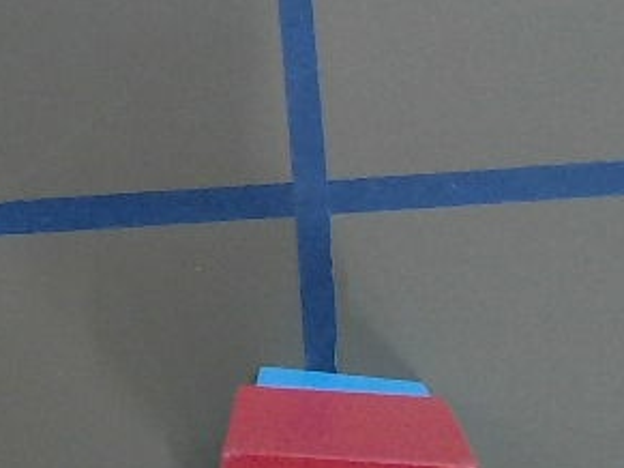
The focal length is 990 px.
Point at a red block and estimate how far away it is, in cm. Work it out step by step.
Pixel: (286, 434)
Opposite edges: (228, 435), (464, 435)
Span in the image = 464 − 228 = 236 px
True span ≈ 5.1 cm
Distance from the camera = focal length × true span / span in the image = 990 × 5.1 / 236 = 21.4 cm
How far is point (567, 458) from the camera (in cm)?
28.6
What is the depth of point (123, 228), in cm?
29.0
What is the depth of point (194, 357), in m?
0.289
